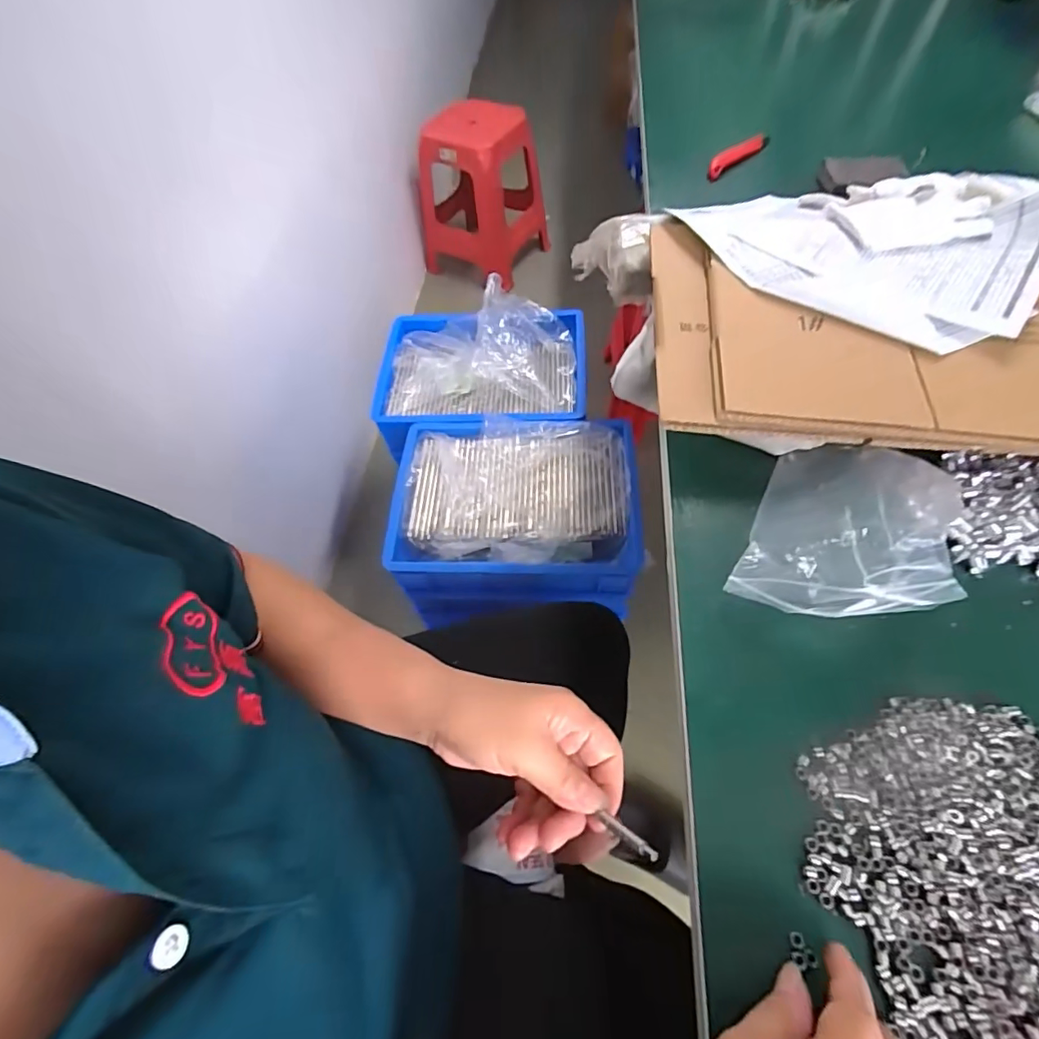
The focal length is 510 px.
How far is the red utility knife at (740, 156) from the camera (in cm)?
73.2
